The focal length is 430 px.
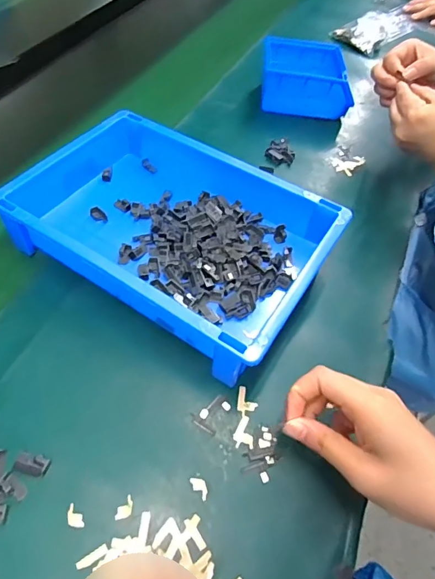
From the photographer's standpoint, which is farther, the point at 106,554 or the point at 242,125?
the point at 242,125

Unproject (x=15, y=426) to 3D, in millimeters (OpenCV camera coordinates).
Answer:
(-162, 110, 343)

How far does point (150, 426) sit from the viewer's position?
36.1 cm

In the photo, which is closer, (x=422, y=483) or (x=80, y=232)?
(x=422, y=483)

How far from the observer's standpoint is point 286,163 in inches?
22.84

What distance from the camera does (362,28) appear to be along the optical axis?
2.672 ft

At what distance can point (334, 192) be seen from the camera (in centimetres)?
56.5

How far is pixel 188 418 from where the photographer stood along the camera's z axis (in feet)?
1.213

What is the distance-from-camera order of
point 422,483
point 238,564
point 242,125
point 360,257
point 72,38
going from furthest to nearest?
point 72,38
point 242,125
point 360,257
point 238,564
point 422,483

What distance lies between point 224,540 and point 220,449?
62 millimetres

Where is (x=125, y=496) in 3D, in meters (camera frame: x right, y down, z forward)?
(-0.070, 0.154, 0.329)

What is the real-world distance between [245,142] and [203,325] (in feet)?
1.148

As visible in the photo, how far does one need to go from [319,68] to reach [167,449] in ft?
1.937

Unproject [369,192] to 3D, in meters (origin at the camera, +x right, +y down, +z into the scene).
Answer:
(0.200, -0.129, 0.566)

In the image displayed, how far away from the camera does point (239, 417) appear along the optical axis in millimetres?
376

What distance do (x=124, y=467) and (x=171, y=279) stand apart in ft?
0.565

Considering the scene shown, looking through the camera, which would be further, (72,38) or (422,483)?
(72,38)

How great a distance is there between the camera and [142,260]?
439mm

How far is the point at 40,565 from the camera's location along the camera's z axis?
0.302 m

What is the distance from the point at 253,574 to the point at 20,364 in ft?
0.811

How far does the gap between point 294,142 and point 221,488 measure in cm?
45.6

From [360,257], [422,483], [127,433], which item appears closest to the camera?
[422,483]

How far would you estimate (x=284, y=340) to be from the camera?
43.1cm
